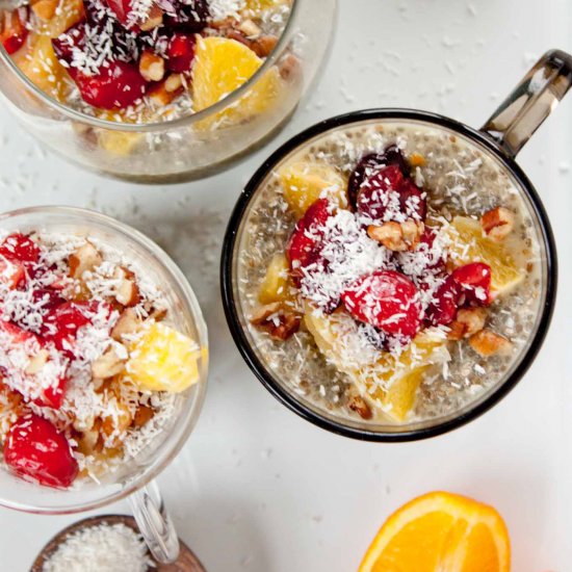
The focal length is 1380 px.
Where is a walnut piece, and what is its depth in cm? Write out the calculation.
Location: (397, 234)
Opposite edges: (368, 235), (422, 233)
Size in the image = sqrt((422 - 368)^2 + (235 - 233)^2) = 54 px
True size ≈ 1.4 cm
Depth = focal length * true size / size in the image = 1380 * 1.4 / 54 = 35.8 cm
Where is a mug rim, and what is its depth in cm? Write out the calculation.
Location: (289, 395)
Opposite edges: (224, 299), (554, 255)
Size in the image = sqrt((554 - 224)^2 + (299 - 255)^2) = 333 px
True size ≈ 9.1 cm
Depth = focal length * true size / size in the image = 1380 * 9.1 / 333 = 37.7 cm
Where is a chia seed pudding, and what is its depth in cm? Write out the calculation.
Location: (389, 274)
Opposite edges: (237, 269), (541, 276)
Size in the image = sqrt((541 - 237)^2 + (276 - 269)^2) = 304 px
True size ≈ 8.2 cm
Depth = focal length * true size / size in the image = 1380 * 8.2 / 304 = 37.2 cm
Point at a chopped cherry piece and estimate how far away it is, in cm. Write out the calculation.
Location: (308, 238)
Opposite edges: (293, 278), (322, 199)
Size in the image = sqrt((322 - 293)^2 + (278 - 199)^2) = 84 px
True size ≈ 2.2 cm
Depth = focal length * true size / size in the image = 1380 * 2.2 / 84 = 36.1 cm
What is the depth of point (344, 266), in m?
0.364
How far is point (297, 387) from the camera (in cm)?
37.9
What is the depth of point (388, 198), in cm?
36.4
